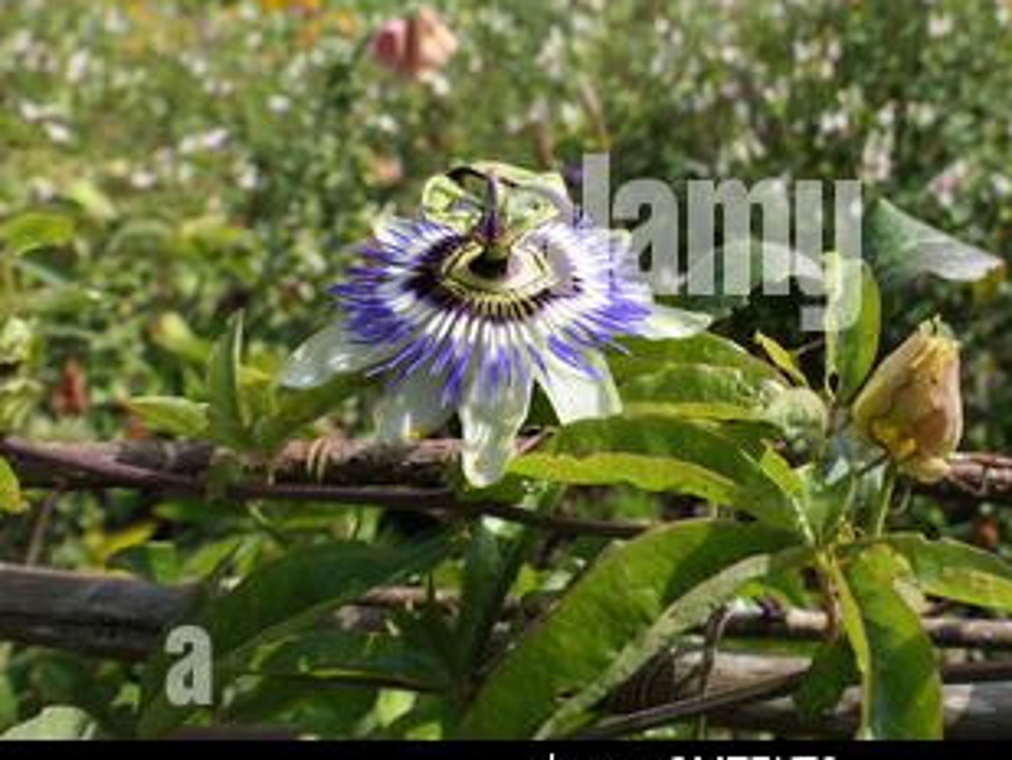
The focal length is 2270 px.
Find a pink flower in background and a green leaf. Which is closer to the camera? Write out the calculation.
Pink flower in background: pixel (414, 44), depth ≈ 144.2 cm
Green leaf: pixel (620, 620), depth ≈ 47.7 cm
Depths: 47.7 < 144.2
Closer to the camera: green leaf
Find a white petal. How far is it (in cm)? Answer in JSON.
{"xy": [492, 424], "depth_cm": 53.9}
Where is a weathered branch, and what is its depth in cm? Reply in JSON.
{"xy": [433, 479], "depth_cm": 57.5}
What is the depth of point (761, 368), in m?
0.551
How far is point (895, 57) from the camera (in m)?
1.654
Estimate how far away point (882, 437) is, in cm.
51.8
